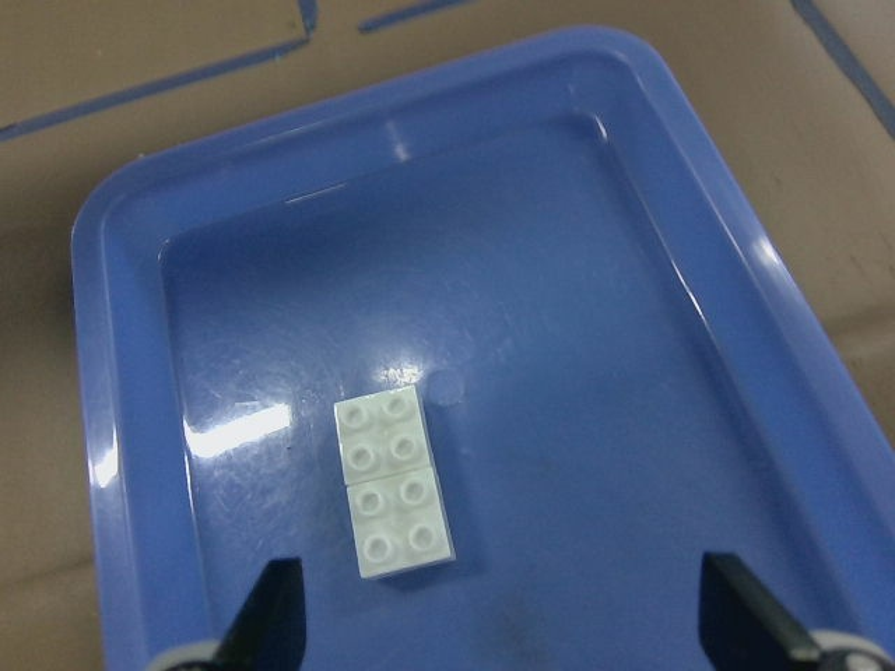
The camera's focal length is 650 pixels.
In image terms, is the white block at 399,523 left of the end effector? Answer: yes
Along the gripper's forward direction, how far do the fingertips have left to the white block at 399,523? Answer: roughly 6.5cm
